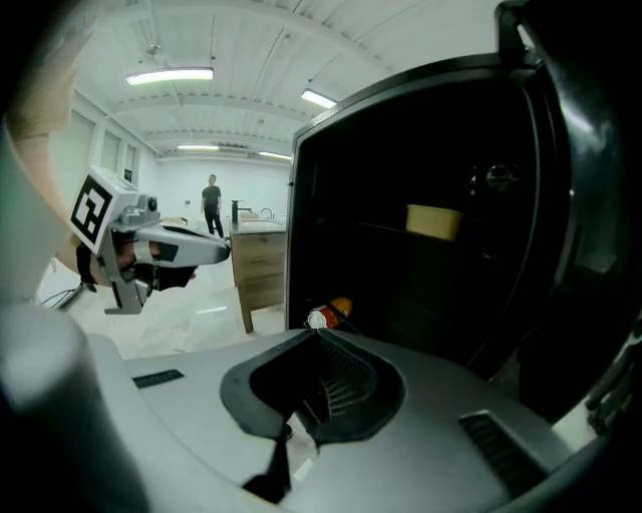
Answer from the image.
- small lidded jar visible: NO
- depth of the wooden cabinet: 95.7 centimeters
